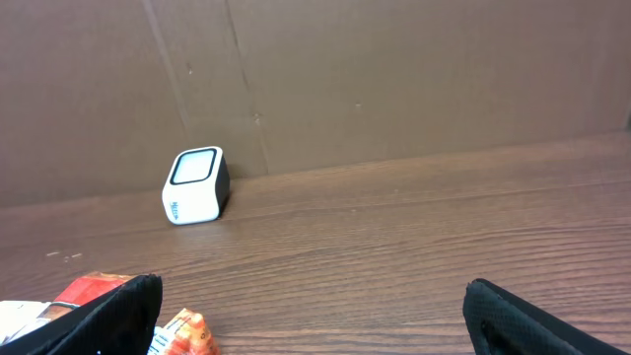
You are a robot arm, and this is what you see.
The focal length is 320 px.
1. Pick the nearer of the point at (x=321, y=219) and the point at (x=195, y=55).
point at (x=321, y=219)
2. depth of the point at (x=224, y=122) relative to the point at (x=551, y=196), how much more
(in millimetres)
196
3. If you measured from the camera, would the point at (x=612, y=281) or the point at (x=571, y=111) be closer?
point at (x=612, y=281)
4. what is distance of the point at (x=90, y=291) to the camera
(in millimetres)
357
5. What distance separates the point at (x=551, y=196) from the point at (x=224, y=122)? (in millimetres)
549
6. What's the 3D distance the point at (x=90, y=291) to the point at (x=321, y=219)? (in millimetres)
297
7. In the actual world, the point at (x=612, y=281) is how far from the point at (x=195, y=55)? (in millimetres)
645
